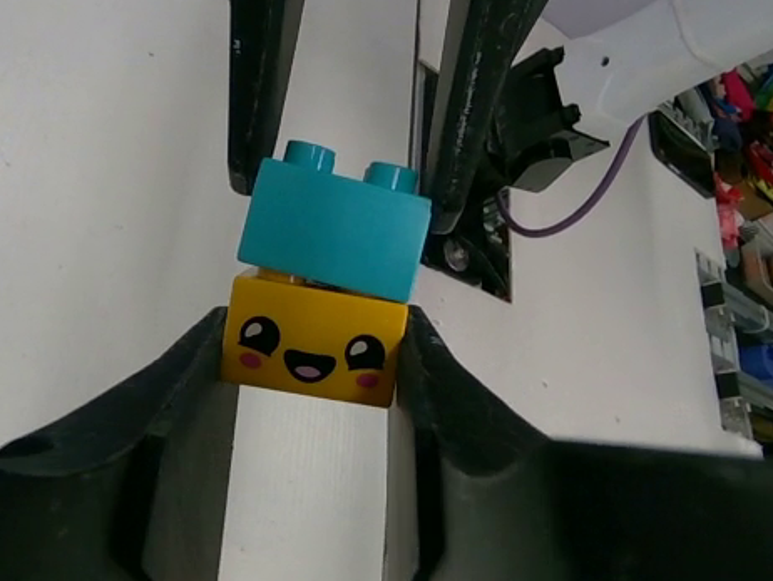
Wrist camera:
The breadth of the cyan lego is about 1.8 cm.
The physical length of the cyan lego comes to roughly 3.0 cm.
